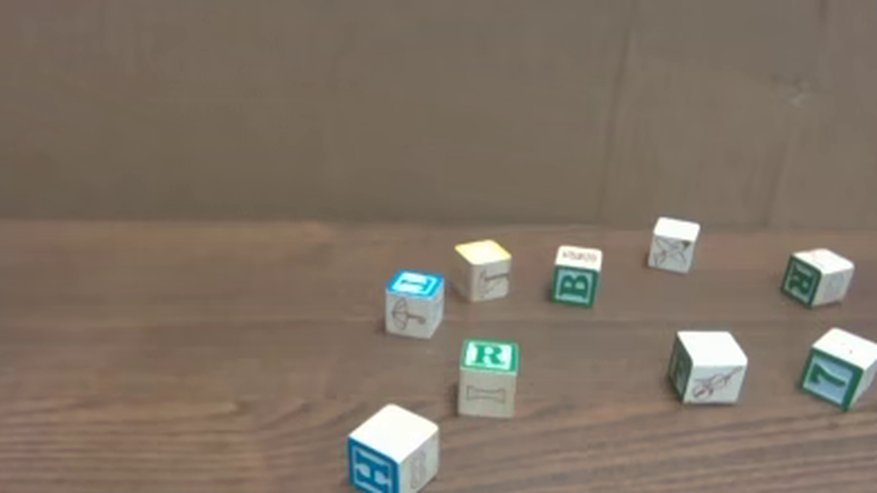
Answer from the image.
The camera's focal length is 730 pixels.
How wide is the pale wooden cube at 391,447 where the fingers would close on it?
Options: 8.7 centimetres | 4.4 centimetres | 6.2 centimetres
4.4 centimetres
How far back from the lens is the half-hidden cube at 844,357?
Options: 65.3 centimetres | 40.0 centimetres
40.0 centimetres
